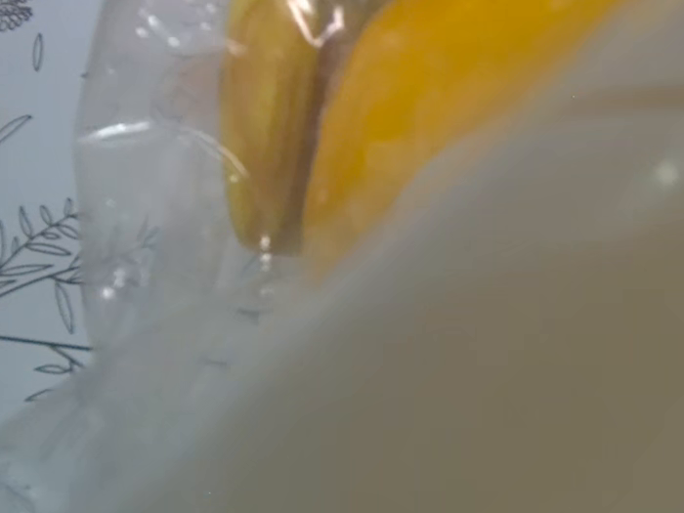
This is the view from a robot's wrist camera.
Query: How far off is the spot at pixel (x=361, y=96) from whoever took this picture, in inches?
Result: 4.1 inches
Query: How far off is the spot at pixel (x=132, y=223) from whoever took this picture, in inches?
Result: 5.6 inches
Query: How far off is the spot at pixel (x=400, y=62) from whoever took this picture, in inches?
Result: 4.0 inches
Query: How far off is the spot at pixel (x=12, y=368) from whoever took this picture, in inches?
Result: 5.7 inches
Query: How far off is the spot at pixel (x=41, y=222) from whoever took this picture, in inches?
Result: 6.0 inches
